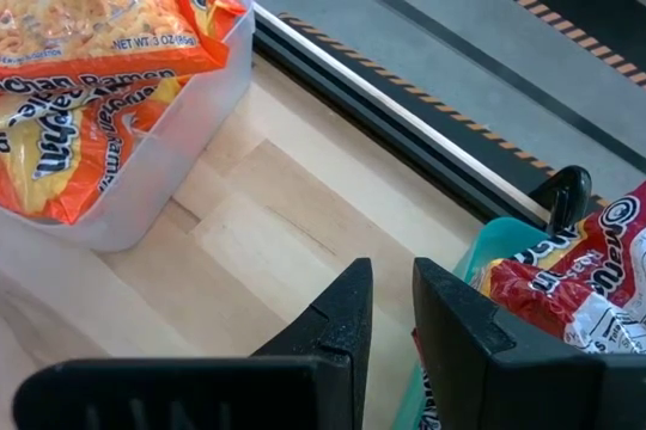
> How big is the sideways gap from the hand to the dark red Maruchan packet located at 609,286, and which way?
Looks like 71 mm to the right.
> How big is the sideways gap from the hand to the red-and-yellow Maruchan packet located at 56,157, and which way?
Looks like 160 mm to the left.
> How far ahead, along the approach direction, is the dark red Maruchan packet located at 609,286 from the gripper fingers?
Still 17 mm.
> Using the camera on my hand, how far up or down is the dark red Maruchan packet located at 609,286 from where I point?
Just 12 mm down.
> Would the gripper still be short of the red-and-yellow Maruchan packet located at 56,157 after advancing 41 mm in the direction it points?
Yep.
